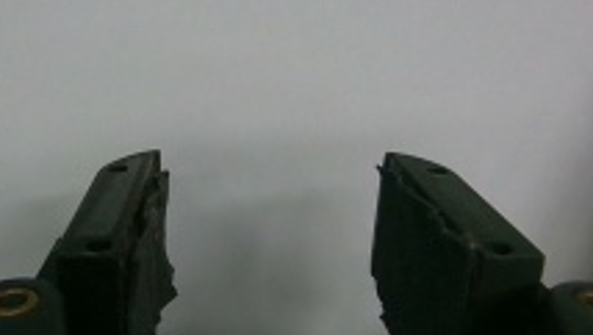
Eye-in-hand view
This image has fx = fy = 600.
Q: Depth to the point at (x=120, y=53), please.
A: 14.7 cm.
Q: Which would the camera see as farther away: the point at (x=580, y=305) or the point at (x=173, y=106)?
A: The point at (x=173, y=106).
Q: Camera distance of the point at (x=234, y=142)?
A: 14.2 cm.
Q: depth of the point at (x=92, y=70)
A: 14.2 cm.
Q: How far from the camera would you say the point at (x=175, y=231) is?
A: 12.7 cm.
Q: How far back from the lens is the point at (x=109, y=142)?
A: 13.4 cm.
